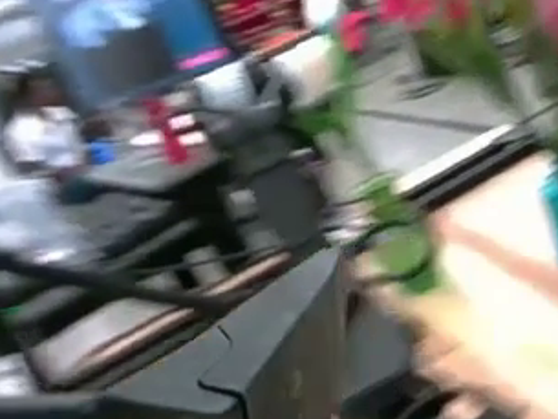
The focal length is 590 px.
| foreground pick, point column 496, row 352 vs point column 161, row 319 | Point column 496, row 352. |
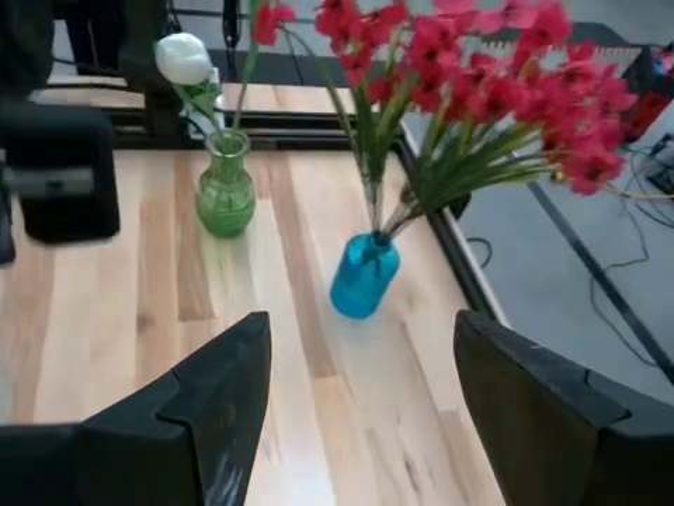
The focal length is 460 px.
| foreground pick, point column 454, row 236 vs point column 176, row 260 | Point column 176, row 260. |
